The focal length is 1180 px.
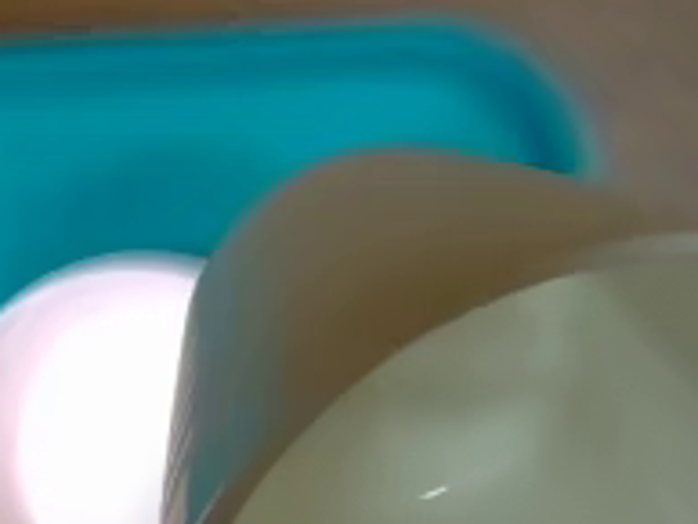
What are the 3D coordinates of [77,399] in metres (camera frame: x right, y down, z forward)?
(-0.079, 0.040, 0.336)

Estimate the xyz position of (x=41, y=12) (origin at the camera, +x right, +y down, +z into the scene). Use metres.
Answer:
(-0.099, -0.081, 0.365)

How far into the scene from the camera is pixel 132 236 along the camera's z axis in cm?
35.7

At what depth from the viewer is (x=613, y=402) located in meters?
0.16

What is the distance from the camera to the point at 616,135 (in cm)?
35.2

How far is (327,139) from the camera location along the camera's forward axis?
35.4 cm

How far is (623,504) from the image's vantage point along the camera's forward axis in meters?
0.16

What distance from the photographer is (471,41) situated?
0.34 m

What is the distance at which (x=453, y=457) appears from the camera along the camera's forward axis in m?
0.16

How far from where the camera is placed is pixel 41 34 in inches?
14.37

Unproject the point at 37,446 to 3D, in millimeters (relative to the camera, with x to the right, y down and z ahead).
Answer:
(-90, 53, 333)

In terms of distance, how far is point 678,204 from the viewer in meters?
0.35
